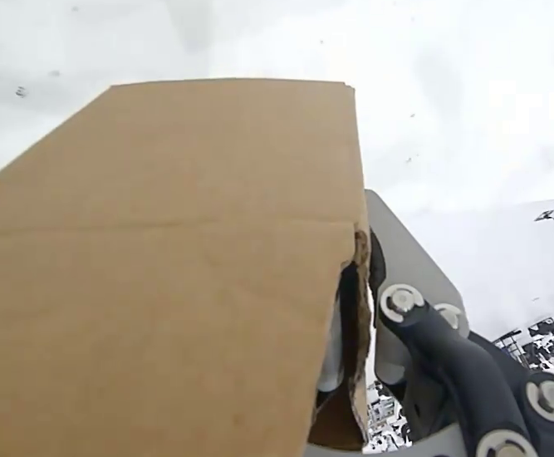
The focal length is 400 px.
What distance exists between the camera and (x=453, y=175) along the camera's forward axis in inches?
14.03

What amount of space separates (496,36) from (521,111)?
0.100 meters

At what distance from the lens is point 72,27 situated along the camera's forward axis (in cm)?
17.4

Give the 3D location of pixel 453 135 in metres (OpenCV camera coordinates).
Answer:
(0.143, -0.075, 0.303)

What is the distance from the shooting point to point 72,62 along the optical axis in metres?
0.188

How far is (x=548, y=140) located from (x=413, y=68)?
0.212m

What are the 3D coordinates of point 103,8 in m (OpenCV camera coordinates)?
(-0.072, -0.091, 0.170)

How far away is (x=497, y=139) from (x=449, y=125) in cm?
6.9

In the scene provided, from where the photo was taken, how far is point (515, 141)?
13.05 inches

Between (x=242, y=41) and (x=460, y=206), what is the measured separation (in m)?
0.325

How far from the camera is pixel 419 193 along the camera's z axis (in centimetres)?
37.3

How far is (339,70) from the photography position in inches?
8.76

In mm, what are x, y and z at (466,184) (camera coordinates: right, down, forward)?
(193, -44, 380)

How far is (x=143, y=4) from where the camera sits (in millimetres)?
171

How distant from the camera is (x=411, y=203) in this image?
0.387 metres

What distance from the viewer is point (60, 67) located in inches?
7.46

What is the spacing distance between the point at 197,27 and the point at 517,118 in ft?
0.873

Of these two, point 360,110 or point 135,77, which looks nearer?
point 135,77

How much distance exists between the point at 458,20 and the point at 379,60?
5.2 centimetres

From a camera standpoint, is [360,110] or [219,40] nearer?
[219,40]
